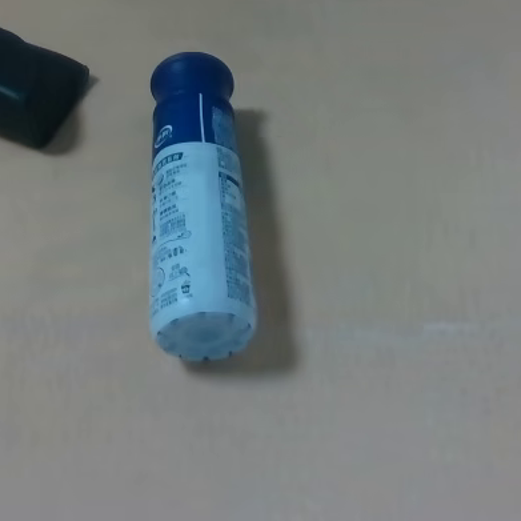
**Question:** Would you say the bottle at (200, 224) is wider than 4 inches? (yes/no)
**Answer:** No

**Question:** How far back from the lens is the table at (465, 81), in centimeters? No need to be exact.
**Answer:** The camera is 55 centimeters from the table at (465, 81).

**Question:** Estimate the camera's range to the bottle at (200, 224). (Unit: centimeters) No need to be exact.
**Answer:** Somewhere near 39 centimeters.

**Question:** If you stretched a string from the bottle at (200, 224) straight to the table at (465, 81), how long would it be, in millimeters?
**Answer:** 249 millimeters or so.

